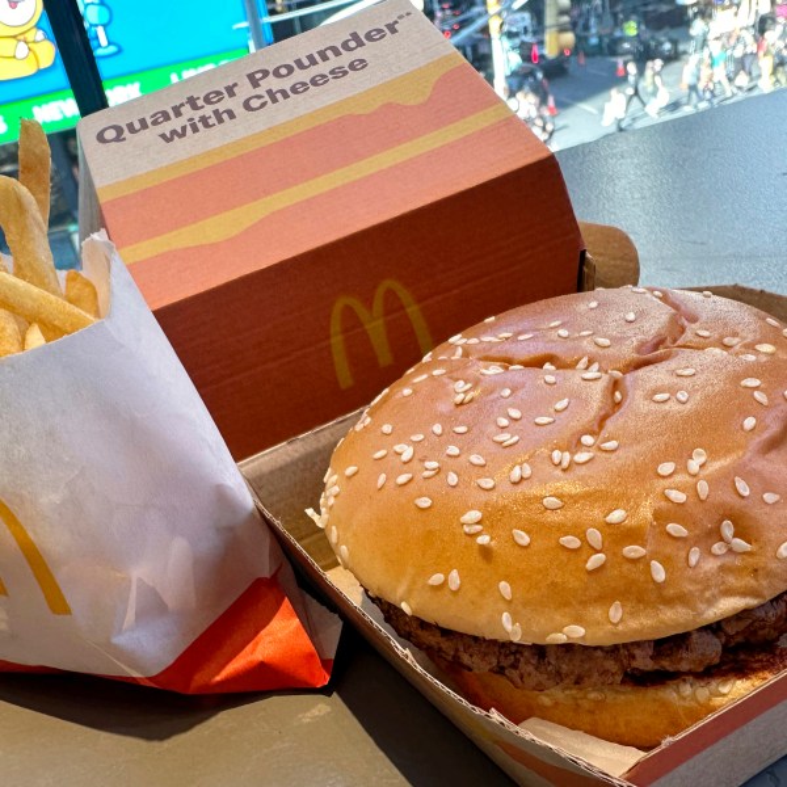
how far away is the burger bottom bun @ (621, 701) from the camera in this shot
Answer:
0.32 m
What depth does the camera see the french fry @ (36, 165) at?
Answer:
0.37 m
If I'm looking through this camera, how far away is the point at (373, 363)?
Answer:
0.42 m
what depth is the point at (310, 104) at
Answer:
0.43 m
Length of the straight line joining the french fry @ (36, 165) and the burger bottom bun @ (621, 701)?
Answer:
0.21 m
